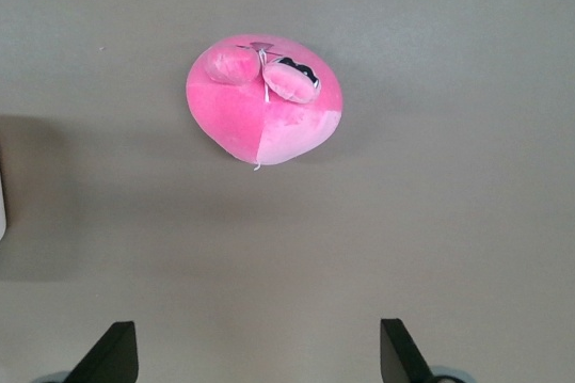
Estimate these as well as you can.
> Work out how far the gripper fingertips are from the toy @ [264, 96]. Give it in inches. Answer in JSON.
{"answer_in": 11.4}
